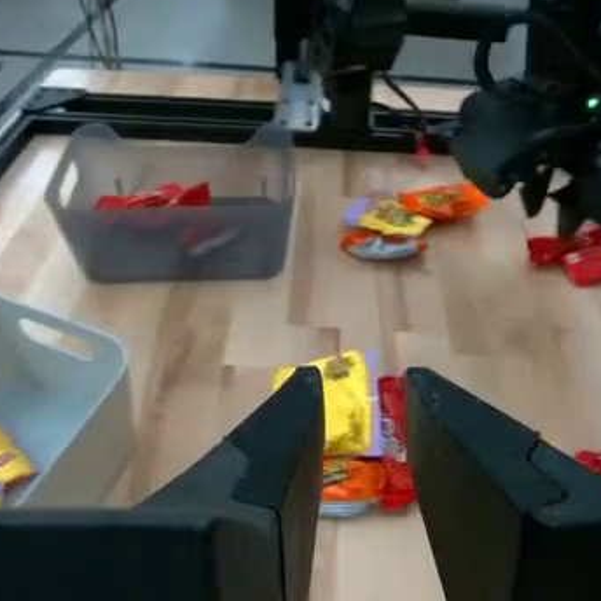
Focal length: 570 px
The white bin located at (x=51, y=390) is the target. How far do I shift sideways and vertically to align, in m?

Left by 0.195 metres / down by 0.144 metres

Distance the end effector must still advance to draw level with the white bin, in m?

0.250 metres

